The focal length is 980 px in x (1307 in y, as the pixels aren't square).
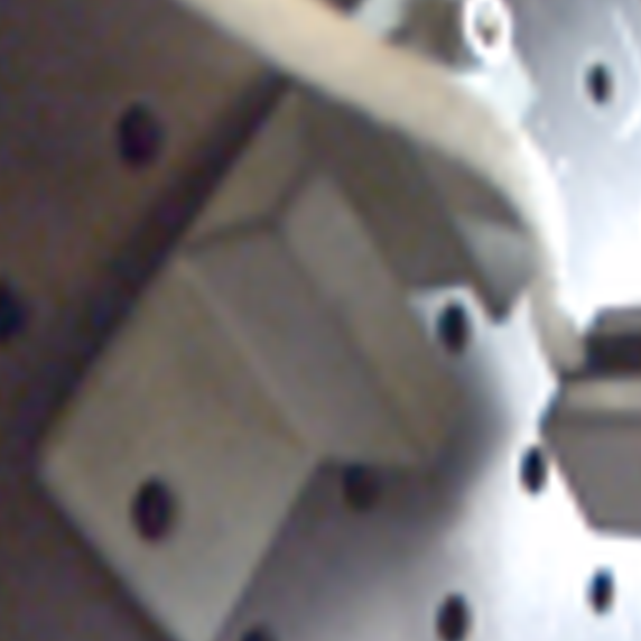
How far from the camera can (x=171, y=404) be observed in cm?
12.4

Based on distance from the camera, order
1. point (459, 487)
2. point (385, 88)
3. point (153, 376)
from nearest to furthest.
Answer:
1. point (385, 88)
2. point (153, 376)
3. point (459, 487)

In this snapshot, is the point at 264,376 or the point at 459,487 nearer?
the point at 264,376

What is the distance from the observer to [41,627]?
0.384 ft

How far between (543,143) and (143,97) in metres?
0.073

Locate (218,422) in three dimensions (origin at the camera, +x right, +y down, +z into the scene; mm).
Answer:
(-13, 10, 127)

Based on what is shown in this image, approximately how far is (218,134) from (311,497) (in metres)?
0.040

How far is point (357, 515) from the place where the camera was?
14.3 centimetres

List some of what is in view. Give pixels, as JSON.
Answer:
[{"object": "cable", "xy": [348, 51]}]

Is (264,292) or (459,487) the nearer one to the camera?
(264,292)

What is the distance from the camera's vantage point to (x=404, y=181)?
0.120m

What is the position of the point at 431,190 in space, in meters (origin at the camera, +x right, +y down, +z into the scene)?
(0.013, -0.012, 0.116)

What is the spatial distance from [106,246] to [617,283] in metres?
0.096

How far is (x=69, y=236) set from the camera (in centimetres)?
12.1

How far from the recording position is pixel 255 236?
0.108 metres

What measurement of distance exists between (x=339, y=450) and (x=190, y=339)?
22 mm

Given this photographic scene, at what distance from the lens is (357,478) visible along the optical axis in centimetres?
15.1

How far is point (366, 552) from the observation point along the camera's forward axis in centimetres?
14.3
